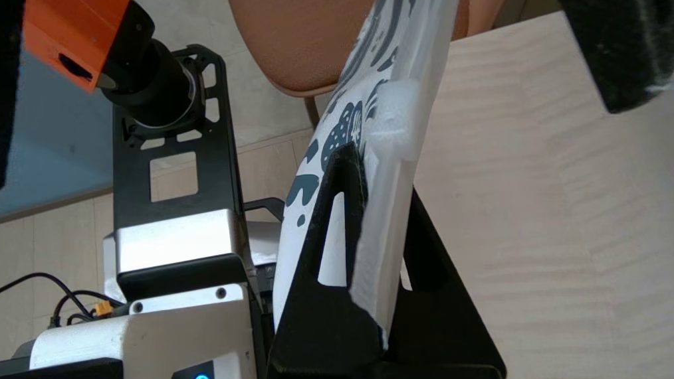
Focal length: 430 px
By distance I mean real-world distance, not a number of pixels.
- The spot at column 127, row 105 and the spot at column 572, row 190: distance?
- 44.4 cm
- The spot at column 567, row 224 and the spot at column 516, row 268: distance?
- 4.4 cm
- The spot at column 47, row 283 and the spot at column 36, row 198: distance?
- 26.5 cm
